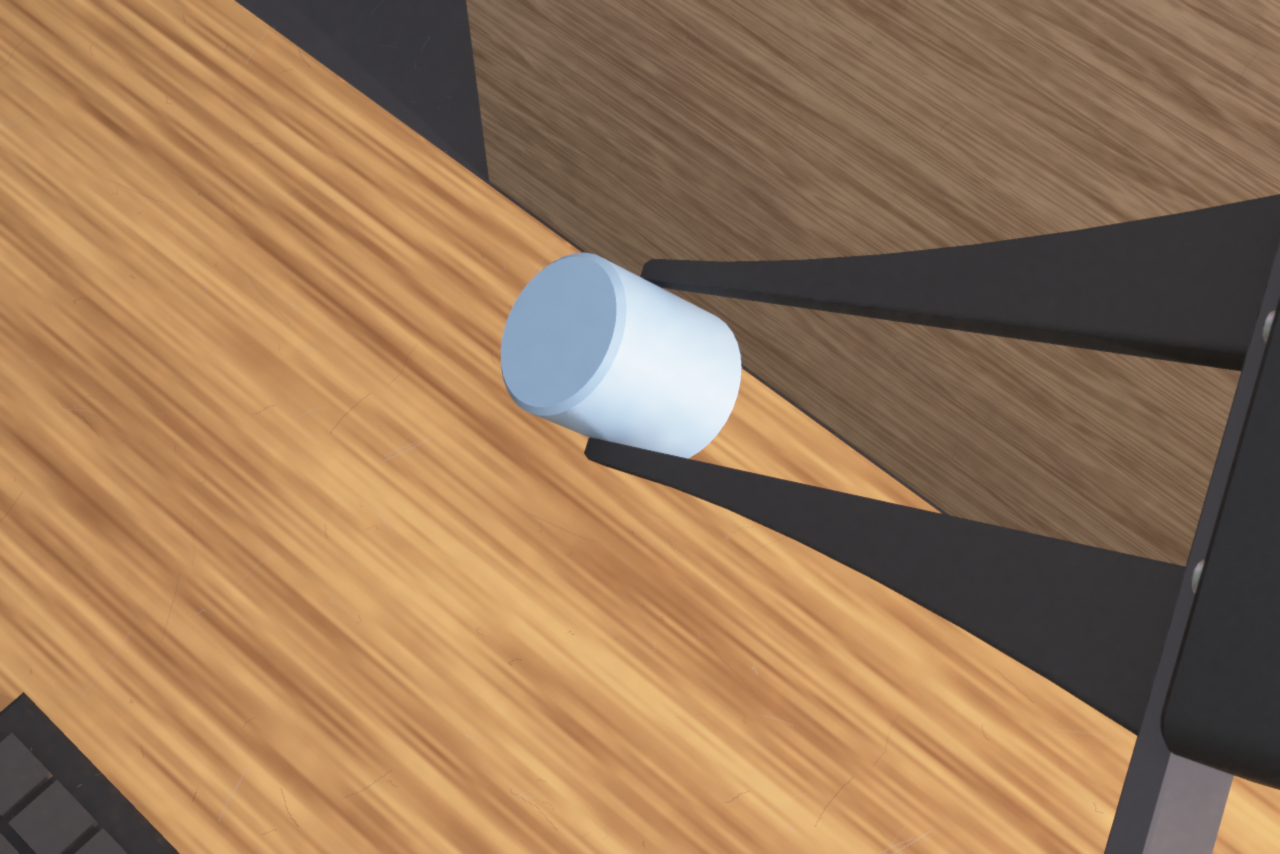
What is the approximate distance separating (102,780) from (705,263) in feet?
0.858

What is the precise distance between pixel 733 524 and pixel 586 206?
800 millimetres

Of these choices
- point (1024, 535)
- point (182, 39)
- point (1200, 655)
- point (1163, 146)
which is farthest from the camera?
point (1163, 146)

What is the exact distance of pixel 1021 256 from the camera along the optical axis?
0.963ft

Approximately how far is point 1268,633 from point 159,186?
46.1 cm

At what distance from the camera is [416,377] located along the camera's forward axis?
23.17 inches

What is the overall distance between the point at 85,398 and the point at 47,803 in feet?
0.437

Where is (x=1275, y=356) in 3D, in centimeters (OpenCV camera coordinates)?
(8.1, -0.9, 24.9)

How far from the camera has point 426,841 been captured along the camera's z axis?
20.42 inches

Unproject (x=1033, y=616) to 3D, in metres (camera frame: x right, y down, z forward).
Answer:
(0.055, 0.027, 0.274)

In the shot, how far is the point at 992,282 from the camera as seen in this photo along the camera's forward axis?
29.6 centimetres

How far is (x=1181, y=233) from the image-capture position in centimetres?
27.5

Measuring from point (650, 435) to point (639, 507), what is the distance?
0.728 ft

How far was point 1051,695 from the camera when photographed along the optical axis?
0.537 m

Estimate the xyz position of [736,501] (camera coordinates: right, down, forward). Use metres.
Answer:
(0.016, 0.012, 0.319)

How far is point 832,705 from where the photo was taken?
536 mm

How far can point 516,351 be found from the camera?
345 mm

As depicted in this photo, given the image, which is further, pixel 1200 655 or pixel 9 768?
pixel 9 768

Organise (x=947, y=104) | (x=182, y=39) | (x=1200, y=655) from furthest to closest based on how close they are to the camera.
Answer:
(x=947, y=104) > (x=182, y=39) > (x=1200, y=655)

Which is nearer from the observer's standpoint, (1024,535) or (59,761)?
(1024,535)

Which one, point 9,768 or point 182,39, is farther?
point 182,39

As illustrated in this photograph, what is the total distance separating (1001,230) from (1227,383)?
0.140 m

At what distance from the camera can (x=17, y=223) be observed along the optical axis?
617 millimetres
